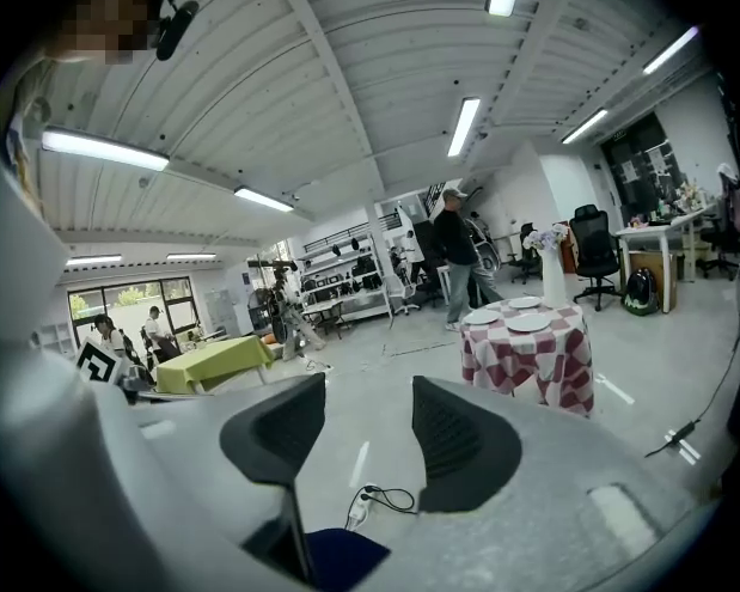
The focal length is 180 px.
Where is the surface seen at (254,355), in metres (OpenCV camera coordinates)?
(-0.843, 0.443, 1.166)

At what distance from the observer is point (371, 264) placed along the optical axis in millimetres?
3743

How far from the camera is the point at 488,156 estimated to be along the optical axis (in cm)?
292.0

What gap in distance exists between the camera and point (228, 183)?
1859mm

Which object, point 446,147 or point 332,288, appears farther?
point 332,288

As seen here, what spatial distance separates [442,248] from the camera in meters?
1.996

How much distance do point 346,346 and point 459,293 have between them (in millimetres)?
1819

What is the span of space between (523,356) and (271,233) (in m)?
5.410

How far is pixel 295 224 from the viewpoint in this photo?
14.150 feet

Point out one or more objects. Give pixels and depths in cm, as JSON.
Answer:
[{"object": "person", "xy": [463, 258], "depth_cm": 192.0}, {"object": "plate", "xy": [530, 324], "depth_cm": 50.0}, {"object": "table", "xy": [530, 348], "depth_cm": 42.4}]

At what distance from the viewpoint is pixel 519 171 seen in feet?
9.539

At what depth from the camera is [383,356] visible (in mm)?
2080

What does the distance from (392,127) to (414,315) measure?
309.7cm

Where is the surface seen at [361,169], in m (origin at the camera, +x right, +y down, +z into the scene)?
(-0.146, -2.258, 2.831)

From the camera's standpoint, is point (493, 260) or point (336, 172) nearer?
point (493, 260)

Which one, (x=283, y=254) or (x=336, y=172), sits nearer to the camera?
(x=336, y=172)

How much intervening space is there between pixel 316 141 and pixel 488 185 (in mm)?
4911

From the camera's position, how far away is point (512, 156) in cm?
288.8
